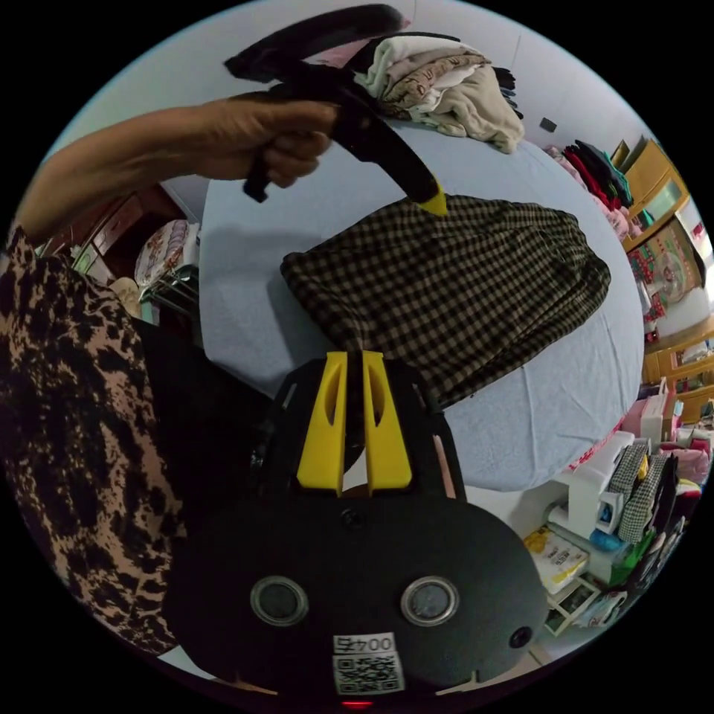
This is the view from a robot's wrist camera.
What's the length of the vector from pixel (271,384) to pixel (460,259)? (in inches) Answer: About 11.3 inches apart.
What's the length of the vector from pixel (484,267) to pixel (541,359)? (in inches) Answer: About 6.0 inches apart.
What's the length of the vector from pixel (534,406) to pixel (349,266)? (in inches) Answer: About 11.9 inches apart.
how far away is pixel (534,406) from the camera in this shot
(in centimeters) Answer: Its depth is about 21.3 centimeters.
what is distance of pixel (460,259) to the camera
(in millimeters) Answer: Close to 234 millimeters.
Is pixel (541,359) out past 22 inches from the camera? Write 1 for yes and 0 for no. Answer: 0
